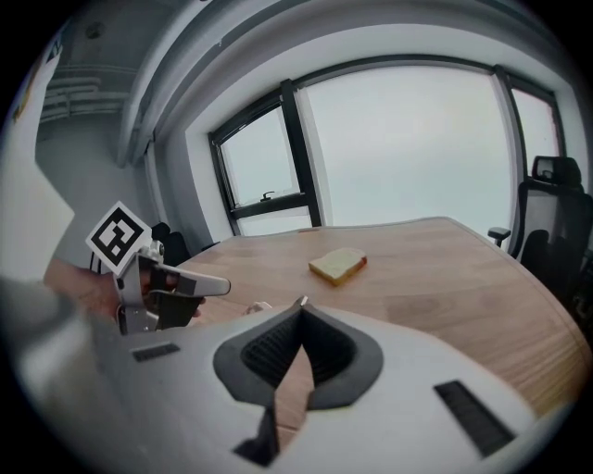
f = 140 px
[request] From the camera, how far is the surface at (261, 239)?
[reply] about 79.8 cm
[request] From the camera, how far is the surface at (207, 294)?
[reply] about 15.6 cm
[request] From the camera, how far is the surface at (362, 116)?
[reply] about 70.2 cm
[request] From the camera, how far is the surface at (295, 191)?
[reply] about 108.6 cm
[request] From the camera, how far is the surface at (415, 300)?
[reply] about 18.9 cm
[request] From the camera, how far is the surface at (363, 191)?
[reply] about 88.8 cm
